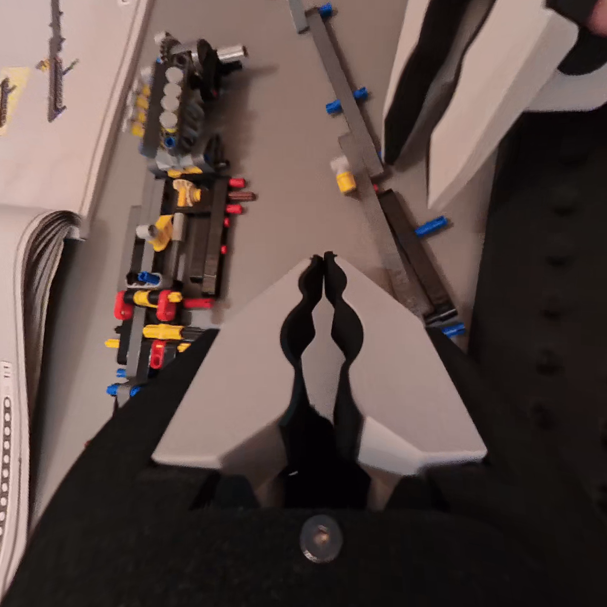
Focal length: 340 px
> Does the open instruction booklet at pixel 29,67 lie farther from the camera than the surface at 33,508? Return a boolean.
true
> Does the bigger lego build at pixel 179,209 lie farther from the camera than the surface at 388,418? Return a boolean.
true
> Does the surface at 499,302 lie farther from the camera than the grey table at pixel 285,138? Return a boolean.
false
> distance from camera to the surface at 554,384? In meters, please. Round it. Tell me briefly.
The camera sees the surface at 554,384 at a depth of 0.12 meters.
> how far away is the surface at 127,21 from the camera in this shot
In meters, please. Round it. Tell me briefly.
The surface at 127,21 lies at roughly 0.25 meters from the camera.
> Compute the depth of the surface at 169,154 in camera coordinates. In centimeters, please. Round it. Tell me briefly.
From the lens, the surface at 169,154 is about 19 centimeters away.
